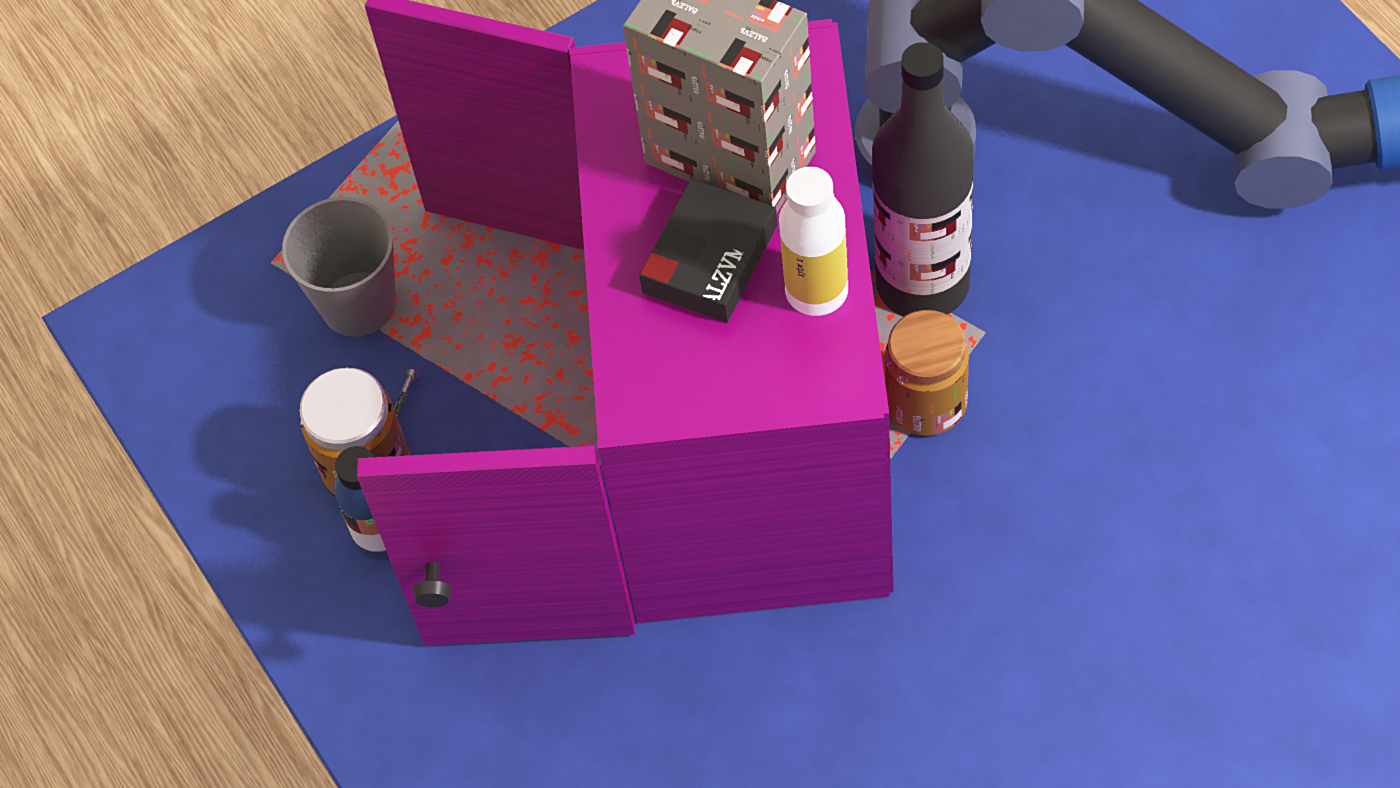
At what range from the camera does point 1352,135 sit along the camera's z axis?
6.946 ft

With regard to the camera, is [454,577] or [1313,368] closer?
[454,577]

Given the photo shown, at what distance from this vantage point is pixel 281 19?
3.505 m

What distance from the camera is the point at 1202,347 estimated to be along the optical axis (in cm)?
214.4

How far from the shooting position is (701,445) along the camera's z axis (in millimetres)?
1822

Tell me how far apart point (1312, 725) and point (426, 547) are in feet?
2.161

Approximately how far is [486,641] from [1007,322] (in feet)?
1.601

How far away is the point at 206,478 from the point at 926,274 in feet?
1.940

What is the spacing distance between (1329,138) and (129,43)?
186.8 cm

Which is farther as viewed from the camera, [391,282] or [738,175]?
[391,282]

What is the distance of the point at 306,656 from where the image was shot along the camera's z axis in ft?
6.792

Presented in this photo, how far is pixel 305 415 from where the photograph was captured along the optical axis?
2.049 metres

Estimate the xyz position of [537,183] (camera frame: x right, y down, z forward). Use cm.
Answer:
(-12.9, -16.7, 215.4)

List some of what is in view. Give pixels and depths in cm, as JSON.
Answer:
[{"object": "cup", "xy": [344, 259], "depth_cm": 221.3}]

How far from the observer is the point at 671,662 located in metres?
2.046

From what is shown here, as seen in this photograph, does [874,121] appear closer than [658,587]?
No

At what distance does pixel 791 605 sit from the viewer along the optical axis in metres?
2.056

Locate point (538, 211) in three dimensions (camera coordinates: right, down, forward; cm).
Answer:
(-13.1, -14.8, 219.3)
